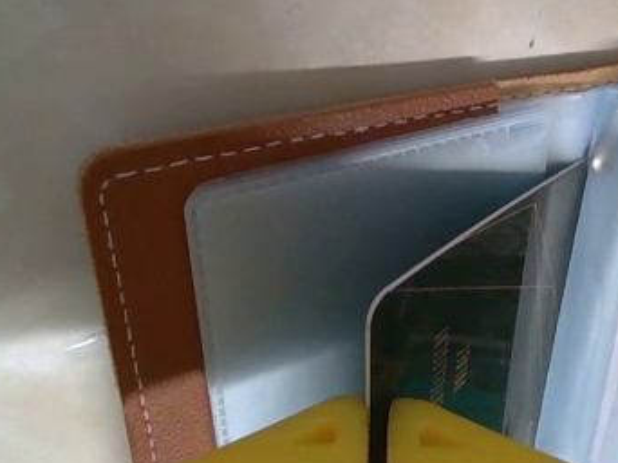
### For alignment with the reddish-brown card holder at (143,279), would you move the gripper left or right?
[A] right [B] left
B

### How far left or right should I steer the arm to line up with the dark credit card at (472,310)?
right 0.014 metres

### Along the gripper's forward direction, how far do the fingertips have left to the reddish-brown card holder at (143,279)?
0.008 metres

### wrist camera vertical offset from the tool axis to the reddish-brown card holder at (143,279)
up 0.019 metres

